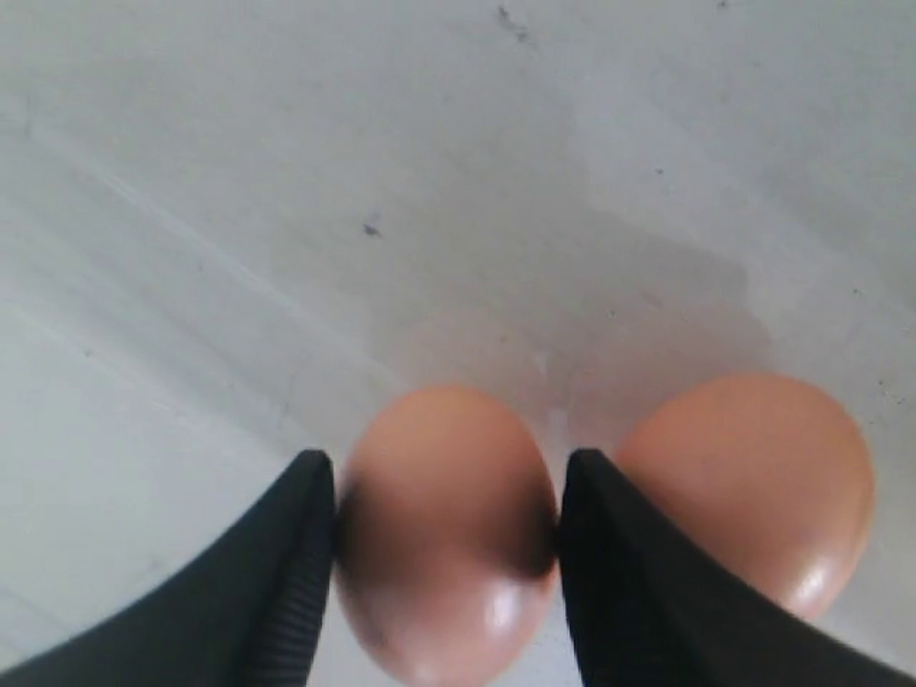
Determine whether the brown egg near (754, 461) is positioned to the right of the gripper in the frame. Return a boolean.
true
